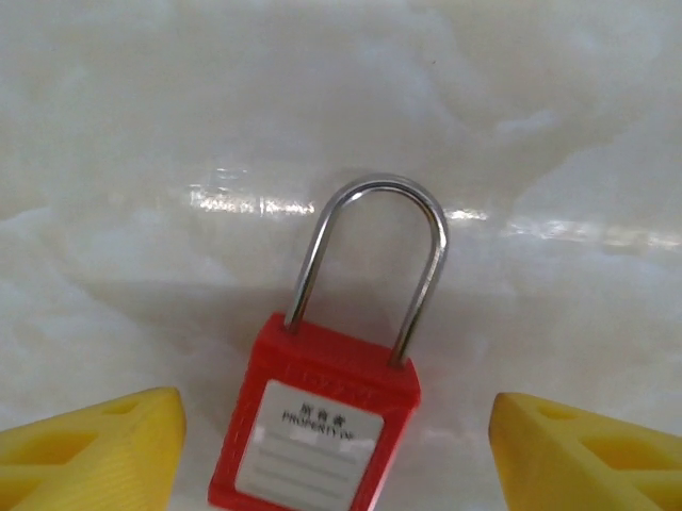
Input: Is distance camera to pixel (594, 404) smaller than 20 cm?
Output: Yes
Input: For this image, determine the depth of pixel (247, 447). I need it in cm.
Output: The depth is 9.6 cm.
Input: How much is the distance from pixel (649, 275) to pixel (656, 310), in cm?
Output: 1.0 cm
